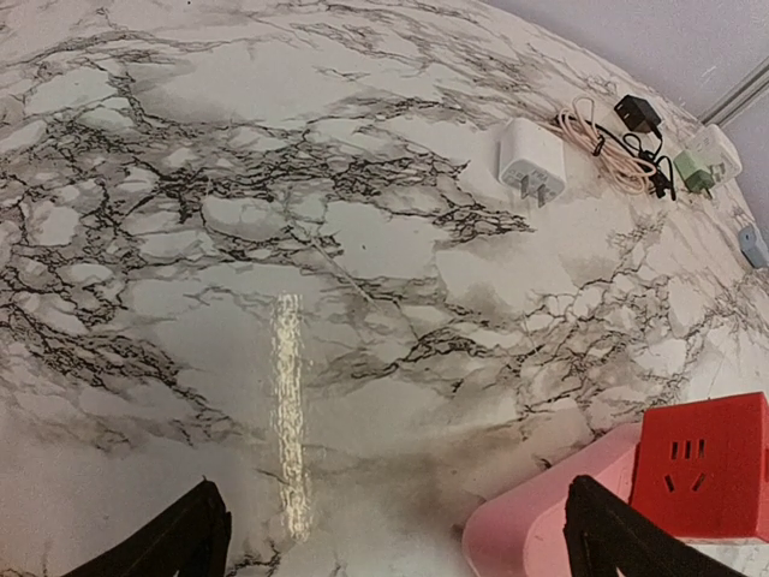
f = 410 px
Question: what's the side-to-side gap from the fingers to the black adapter at <637, 113>
Use inches. A rough figure will do.
Answer: right: 10

Question: Is the tool tip closer to the red cube at <701, 486> or the white charger plug at <532, 167>?
Answer: red cube

